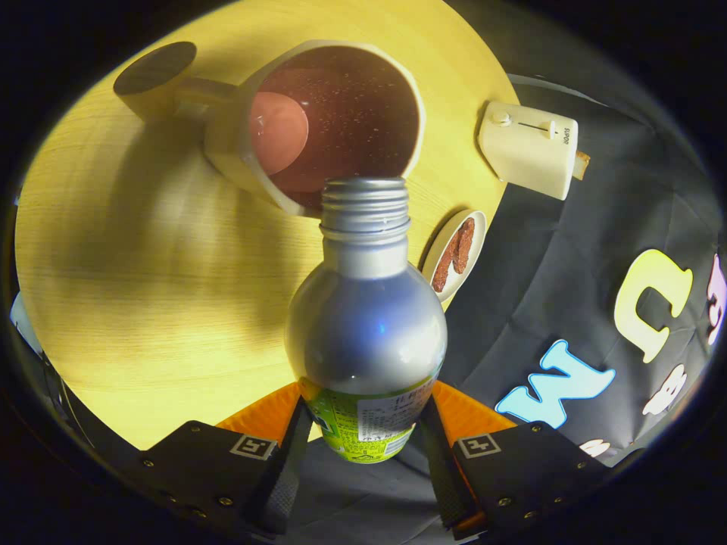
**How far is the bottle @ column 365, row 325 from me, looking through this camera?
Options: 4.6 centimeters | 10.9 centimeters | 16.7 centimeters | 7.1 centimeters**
7.1 centimeters

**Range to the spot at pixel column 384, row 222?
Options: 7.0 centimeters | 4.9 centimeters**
7.0 centimeters

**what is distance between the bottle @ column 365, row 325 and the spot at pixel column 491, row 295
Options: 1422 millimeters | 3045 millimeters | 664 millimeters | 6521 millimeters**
664 millimeters

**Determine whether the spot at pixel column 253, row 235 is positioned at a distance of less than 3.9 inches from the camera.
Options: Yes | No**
No

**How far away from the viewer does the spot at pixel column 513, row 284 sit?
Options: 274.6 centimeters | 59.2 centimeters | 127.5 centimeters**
59.2 centimeters

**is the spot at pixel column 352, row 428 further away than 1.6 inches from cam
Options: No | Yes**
Yes

